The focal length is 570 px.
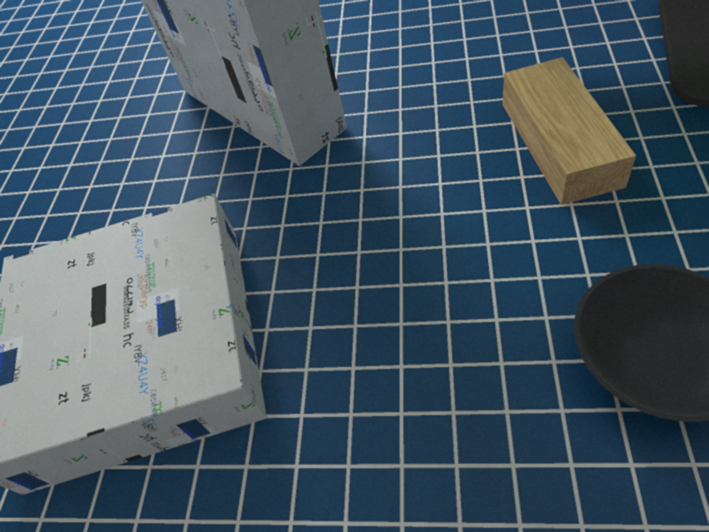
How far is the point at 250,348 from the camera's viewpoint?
38.8 cm

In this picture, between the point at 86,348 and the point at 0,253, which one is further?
the point at 0,253

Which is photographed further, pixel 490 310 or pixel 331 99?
pixel 331 99

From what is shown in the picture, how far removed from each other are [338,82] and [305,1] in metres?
0.150

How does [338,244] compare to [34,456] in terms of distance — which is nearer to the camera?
[34,456]

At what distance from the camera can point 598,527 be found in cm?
30.6

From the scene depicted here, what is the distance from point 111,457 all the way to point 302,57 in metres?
0.312

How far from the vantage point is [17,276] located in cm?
41.4

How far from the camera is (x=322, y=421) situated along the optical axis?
1.197ft

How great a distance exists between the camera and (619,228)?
1.354 feet

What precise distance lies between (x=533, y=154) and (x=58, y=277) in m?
0.371

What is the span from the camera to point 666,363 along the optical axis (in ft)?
1.136

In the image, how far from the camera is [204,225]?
16.25 inches

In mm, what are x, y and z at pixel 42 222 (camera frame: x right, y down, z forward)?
(-280, -39, 517)

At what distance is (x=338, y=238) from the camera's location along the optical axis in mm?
449

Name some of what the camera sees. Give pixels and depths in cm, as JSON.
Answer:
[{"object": "box", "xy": [123, 345], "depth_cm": 36.4}, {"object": "bowl", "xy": [649, 339], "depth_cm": 35.7}, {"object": "block", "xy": [566, 131], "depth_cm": 43.1}]

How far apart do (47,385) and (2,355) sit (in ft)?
0.154

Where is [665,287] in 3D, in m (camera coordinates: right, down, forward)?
(0.197, 0.014, 0.364)
